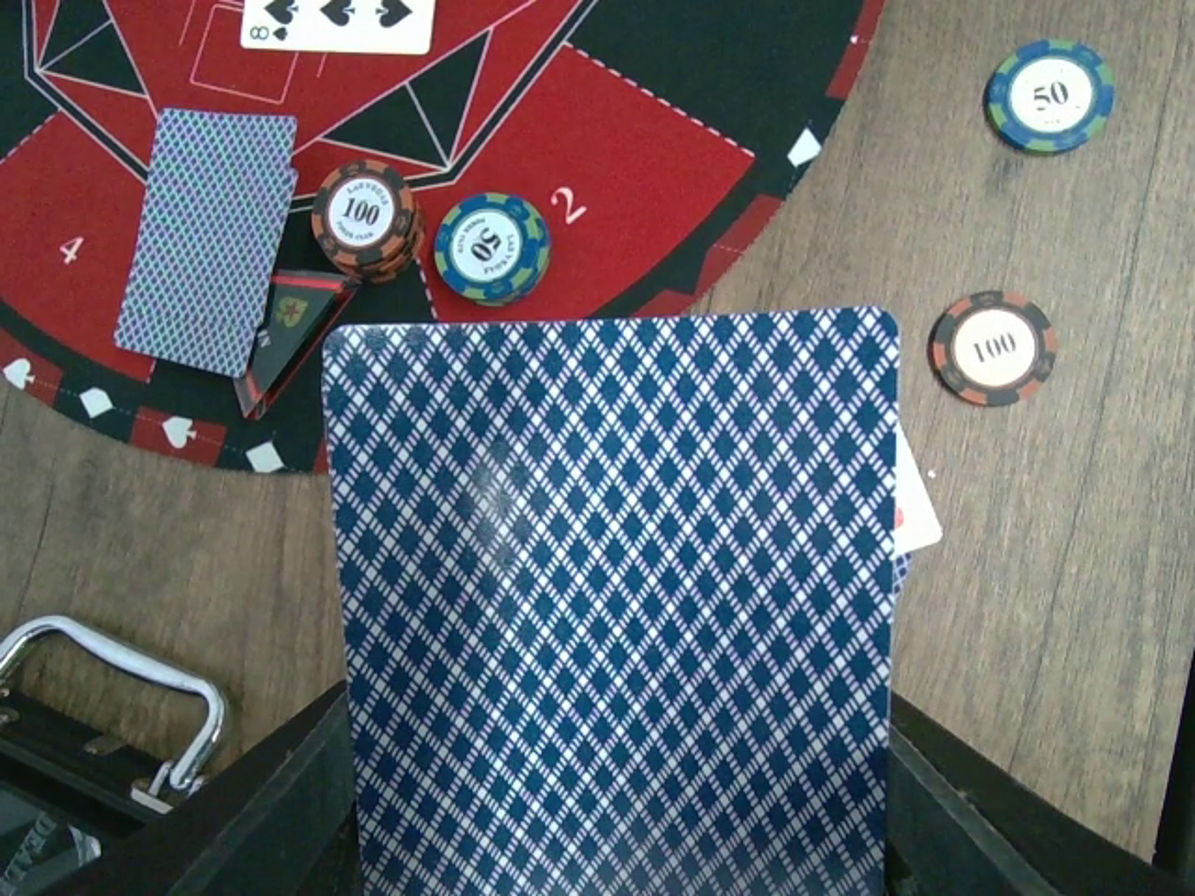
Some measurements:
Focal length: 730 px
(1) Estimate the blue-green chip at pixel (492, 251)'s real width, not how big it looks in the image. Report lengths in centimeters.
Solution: 4.1 centimeters
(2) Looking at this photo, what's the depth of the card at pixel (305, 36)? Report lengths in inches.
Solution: 11.7 inches
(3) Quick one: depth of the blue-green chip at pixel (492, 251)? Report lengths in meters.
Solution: 0.266 meters
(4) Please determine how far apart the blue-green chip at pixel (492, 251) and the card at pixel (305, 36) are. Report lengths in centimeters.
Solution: 13.2 centimeters
